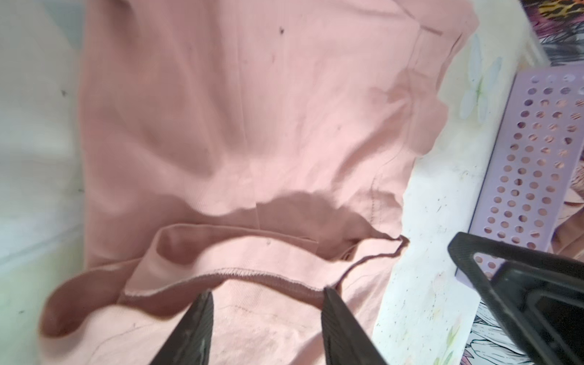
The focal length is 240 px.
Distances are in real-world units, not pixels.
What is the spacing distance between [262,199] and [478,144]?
0.353 m

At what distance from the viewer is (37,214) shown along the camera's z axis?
86 millimetres

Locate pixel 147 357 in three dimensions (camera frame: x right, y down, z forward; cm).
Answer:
(-6.6, 7.4, 11.0)

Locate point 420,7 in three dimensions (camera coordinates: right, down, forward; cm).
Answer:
(8.5, -10.9, 16.5)

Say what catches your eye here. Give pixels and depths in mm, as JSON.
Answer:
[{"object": "basket", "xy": [540, 145], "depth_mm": 354}, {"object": "pink shirt", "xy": [231, 107], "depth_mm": 104}]

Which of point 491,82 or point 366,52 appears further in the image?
point 491,82

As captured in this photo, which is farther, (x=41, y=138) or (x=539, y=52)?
(x=539, y=52)

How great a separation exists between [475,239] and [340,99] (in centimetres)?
12.7

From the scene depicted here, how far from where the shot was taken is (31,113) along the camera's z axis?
7.8 cm

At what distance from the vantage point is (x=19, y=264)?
0.087m

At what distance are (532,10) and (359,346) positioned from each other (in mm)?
524

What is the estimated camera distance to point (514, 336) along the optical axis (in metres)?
0.161

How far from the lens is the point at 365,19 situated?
0.139 metres

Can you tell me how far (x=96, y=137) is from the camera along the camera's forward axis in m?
0.084

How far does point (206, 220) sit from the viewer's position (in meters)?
0.114

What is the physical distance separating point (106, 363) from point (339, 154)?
14.7 cm

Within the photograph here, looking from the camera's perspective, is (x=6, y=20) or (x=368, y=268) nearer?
(x=6, y=20)

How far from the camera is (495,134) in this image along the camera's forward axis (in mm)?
389
